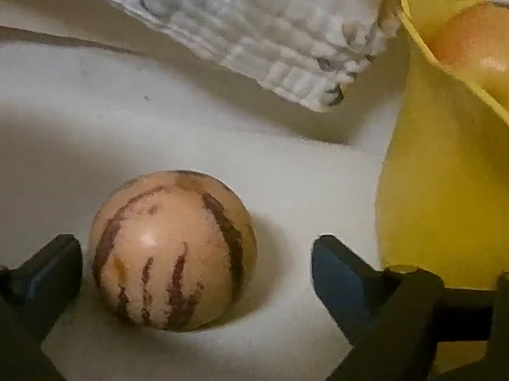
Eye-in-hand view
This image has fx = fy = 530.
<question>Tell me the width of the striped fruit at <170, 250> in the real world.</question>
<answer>roughly 50 mm</answer>
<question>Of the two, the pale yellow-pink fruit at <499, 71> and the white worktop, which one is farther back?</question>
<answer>the white worktop</answer>
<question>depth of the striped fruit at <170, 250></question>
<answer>roughly 136 mm</answer>
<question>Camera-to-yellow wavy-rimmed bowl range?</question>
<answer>roughly 124 mm</answer>
